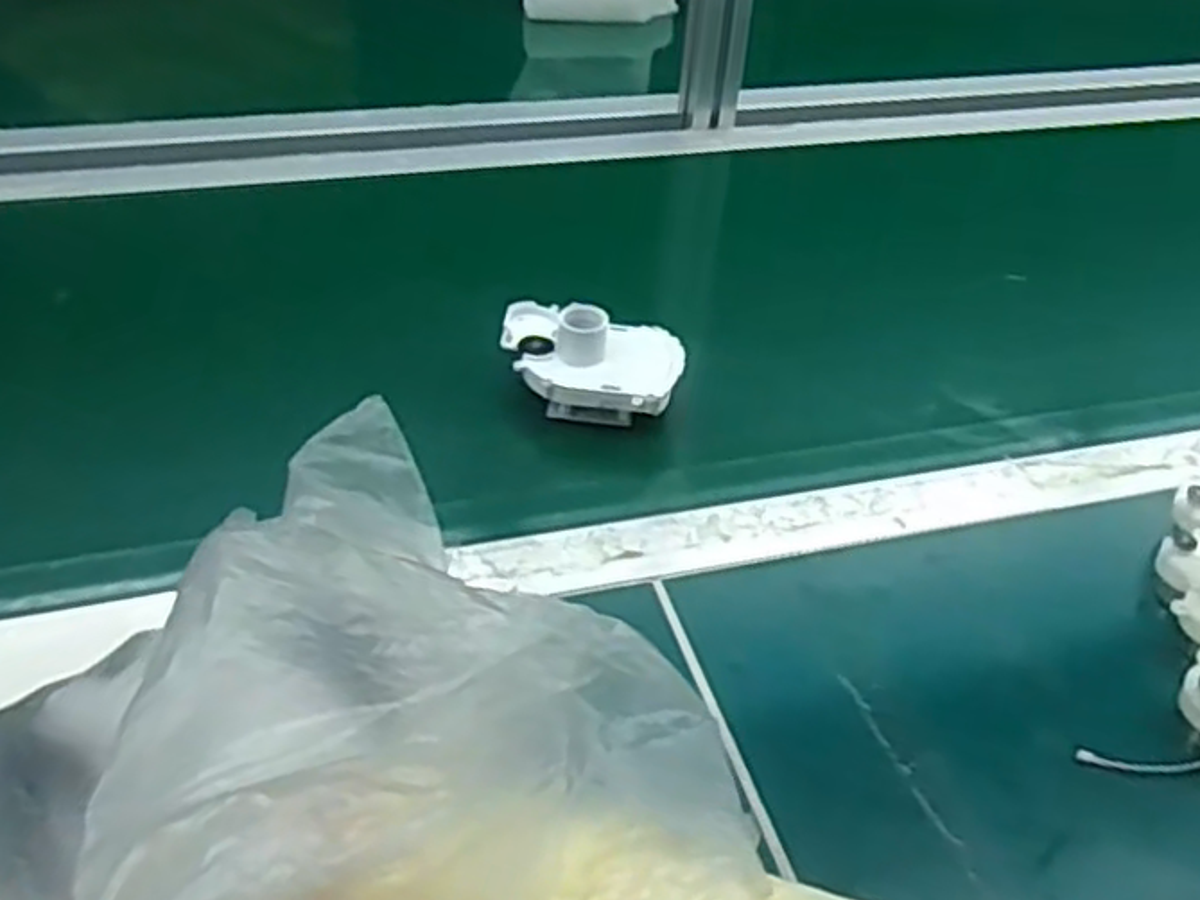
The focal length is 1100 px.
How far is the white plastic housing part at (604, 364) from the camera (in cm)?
63.0
